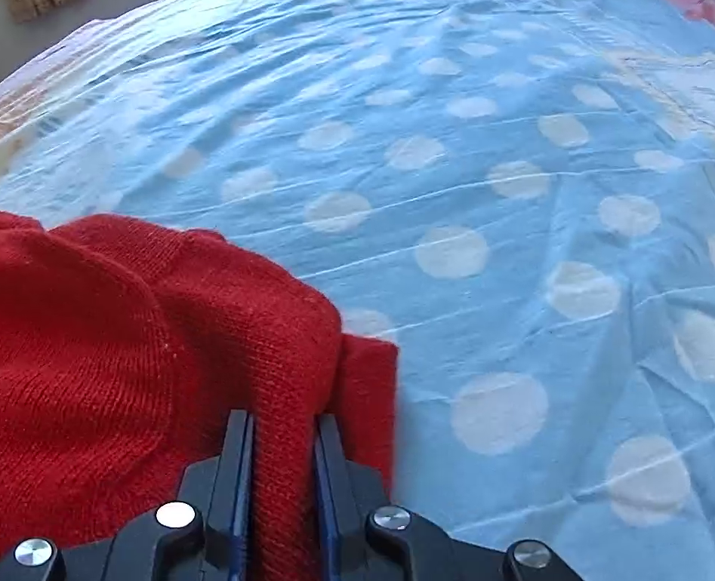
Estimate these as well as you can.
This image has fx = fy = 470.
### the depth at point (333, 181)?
227 millimeters.

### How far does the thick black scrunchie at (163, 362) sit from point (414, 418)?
Can't see any thick black scrunchie.

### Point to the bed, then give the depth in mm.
(537, 181), 206 millimeters

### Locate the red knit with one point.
(63, 361)

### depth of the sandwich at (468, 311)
Not found.

